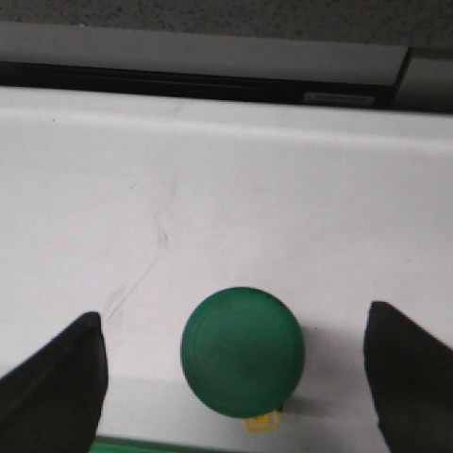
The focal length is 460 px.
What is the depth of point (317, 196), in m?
0.240
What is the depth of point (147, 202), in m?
0.245
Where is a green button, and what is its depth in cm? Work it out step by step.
Position in the image: (243, 354)
Opposite edges: (242, 288), (242, 417)
Size in the image = 417 - 288 = 129 px
Physical size ≈ 3.7 cm
Depth = focal length × physical size / size in the image = 460 × 3.7 / 129 = 13.2 cm
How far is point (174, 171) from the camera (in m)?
0.251
